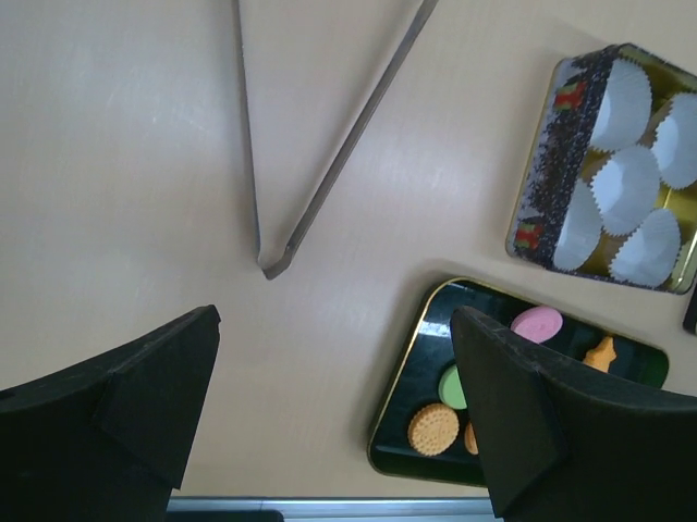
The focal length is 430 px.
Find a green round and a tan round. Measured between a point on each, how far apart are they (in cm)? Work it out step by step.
Green round: at (451, 392), depth ≈ 37.1 cm
Tan round: at (433, 426), depth ≈ 37.0 cm
Offset in the image plane ≈ 3.4 cm
Depth offset = 37.1 - 37.0 = 0.1 cm
Total distance = √(offset in the image plane² + depth offset²) = √(3.4² + 0.1²) = 3.4 cm
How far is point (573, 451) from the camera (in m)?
0.07
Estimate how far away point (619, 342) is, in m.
0.44
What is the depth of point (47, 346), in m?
0.27
